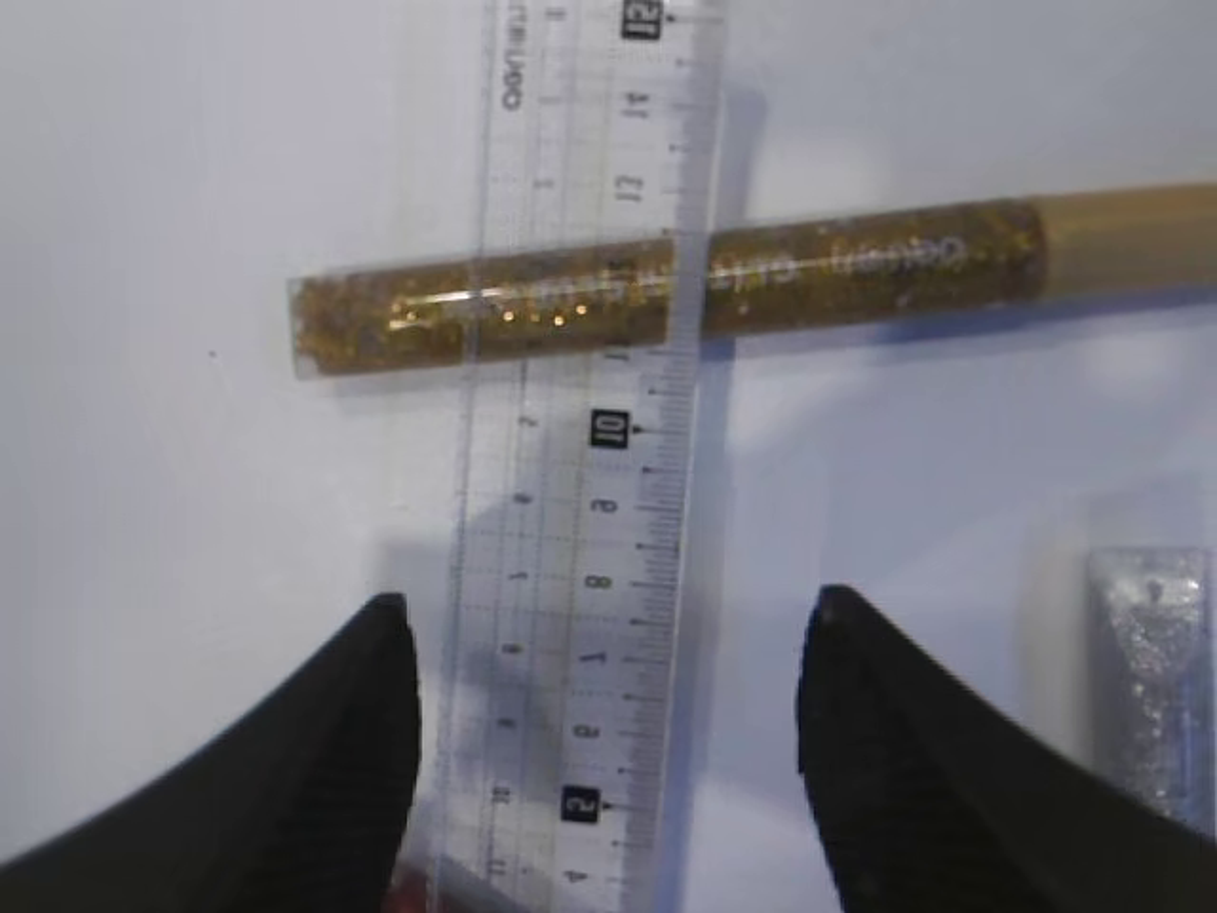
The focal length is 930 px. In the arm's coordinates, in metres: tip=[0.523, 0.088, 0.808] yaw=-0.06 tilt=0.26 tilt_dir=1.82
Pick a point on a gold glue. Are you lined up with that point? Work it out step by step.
Gold glue: at (666, 286)
Where the gripper would land: (603, 615)
Offset right in the image: about 0.007 m
Offset up in the image: about 0.043 m
Image right, in the arm's axes = (cos(yaw), sin(yaw)) = (cos(-0.06), sin(-0.06)) = (0.998, -0.060)
Image up, in the arm's axes = (-sin(yaw), cos(yaw)) = (0.060, 0.998)
Move = offset right * image right + offset up * image up = 0.007 * (0.998, -0.060) + 0.043 * (0.060, 0.998) = (0.010, 0.042) m
Goal = tip + move = (0.523, 0.088) + (0.010, 0.042) = (0.533, 0.130) m
Distance to move = sqrt(0.010^2 + 0.042^2) = 0.043 m
Lined up (within 0.02 m)? 0.043 >= 0.02, so no
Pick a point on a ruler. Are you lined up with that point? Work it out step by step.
Ruler: at (592, 478)
Where the gripper would land: (603, 615)
Offset right in the image: about -0.002 m
Offset up in the image: about 0.018 m
Image right, in the arm's axes = (cos(yaw), sin(yaw)) = (cos(-0.06), sin(-0.06)) = (0.998, -0.060)
Image up, in the arm's axes = (-sin(yaw), cos(yaw)) = (0.060, 0.998)
Move = offset right * image right + offset up * image up = -0.002 * (0.998, -0.060) + 0.018 * (0.060, 0.998) = (-0.001, 0.018) m
Goal = tip + move = (0.523, 0.088) + (-0.001, 0.018) = (0.522, 0.106) m
Distance to move = sqrt((-0.001)^2 + 0.018^2) = 0.018 m
Lined up (within 0.02 m)? 0.018 < 0.02, so yes
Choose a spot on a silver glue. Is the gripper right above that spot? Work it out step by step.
Silver glue: at (1151, 666)
Where the gripper would land: (603, 615)
Offset right in the image: about 0.072 m
Offset up in the image: about -0.007 m
Image right, in the arm's axes = (cos(yaw), sin(yaw)) = (cos(-0.06), sin(-0.06)) = (0.998, -0.060)
Image up, in the arm's axes = (-sin(yaw), cos(yaw)) = (0.060, 0.998)
Move = offset right * image right + offset up * image up = 0.072 * (0.998, -0.060) + (-0.007) * (0.060, 0.998) = (0.071, -0.011) m
Goal = tip + move = (0.523, 0.088) + (0.071, -0.011) = (0.594, 0.077) m
Distance to move = sqrt(0.071^2 + (-0.011)^2) = 0.072 m
Lined up (within 0.02 m)? 0.072 >= 0.02, so no
